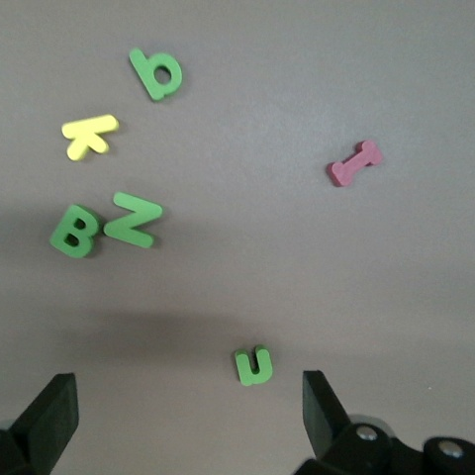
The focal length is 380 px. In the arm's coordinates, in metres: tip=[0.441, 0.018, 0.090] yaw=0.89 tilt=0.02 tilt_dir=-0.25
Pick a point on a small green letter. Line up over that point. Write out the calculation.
Small green letter: at (144, 64)
Spot straight below the gripper: (196, 308)
Offset right in the picture: about -0.028 m
Offset up in the picture: about 0.155 m
Picture right, in the arm's axes = (cos(yaw), sin(yaw)) = (cos(0.89), sin(0.89)) = (0.629, 0.777)
Picture up, in the arm's axes = (-sin(yaw), cos(yaw)) = (-0.777, 0.629)
Move = offset right * picture right + offset up * picture up = -0.028 * (0.629, 0.777) + 0.155 * (-0.777, 0.629) = (-0.138, 0.076) m
Target = tip + move = (0.441, 0.018) + (-0.138, 0.076) = (0.303, 0.094) m
Length of the move = sqrt((-0.138)^2 + 0.076^2) = 0.158 m
Lined up already (within 0.02 m)? 0.158 >= 0.02, so no
